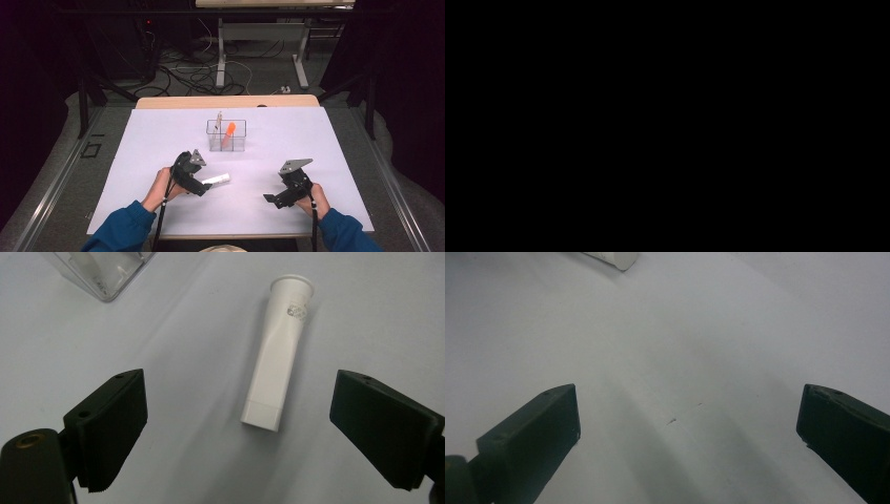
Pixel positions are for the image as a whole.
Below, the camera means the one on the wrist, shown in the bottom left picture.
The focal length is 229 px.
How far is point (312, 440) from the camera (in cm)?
13.2
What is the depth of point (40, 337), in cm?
16.6
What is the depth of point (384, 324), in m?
0.15
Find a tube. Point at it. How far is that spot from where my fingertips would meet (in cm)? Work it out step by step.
Where the fingertips would meet: pixel (242, 393), depth ≈ 11.4 cm
Tube: pixel (278, 351), depth ≈ 13.4 cm
Forward = object depth − fingertip depth = 13.4 − 11.4 = 2.0 cm
Right of the fingertips ≈ 2.3 cm
Down from the fingertips ≈ -2.3 cm
Distance = √(forward² + right² + down²) = √(2.0² + 2.3² + (-2.3)²) = 3.8 cm
